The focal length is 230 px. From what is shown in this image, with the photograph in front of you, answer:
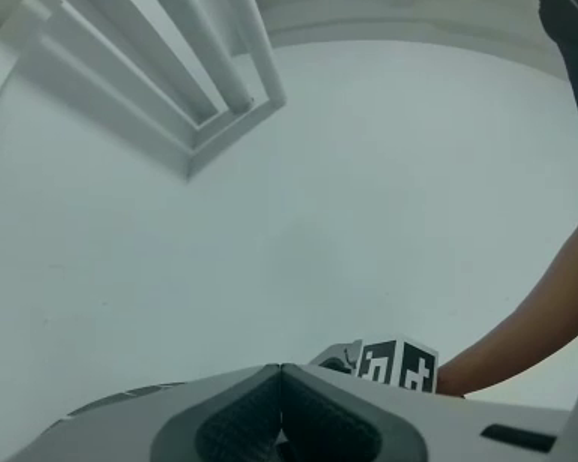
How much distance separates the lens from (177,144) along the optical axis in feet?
3.57

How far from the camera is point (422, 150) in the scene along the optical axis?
908mm

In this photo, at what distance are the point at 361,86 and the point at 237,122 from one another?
0.66m

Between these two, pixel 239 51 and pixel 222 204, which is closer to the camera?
pixel 222 204

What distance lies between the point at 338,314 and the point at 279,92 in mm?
1072

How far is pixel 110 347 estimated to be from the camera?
2.090 feet

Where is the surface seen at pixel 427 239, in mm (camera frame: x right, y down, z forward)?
(560, 23, 843)

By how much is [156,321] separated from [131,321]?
0.474 feet

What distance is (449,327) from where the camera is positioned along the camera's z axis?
0.75 metres

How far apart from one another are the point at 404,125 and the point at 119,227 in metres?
1.28

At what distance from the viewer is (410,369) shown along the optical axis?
175 millimetres

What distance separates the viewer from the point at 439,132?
90.2 centimetres

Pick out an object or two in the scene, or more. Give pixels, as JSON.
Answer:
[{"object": "ceiling moulding", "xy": [174, 12]}]

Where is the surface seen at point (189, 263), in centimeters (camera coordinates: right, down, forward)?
(-48.5, 15.2, 104.0)

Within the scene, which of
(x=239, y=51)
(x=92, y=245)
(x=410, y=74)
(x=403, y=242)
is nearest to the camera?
(x=92, y=245)

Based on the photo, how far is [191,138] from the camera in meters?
1.19

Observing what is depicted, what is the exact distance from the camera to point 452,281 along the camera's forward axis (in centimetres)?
78.9
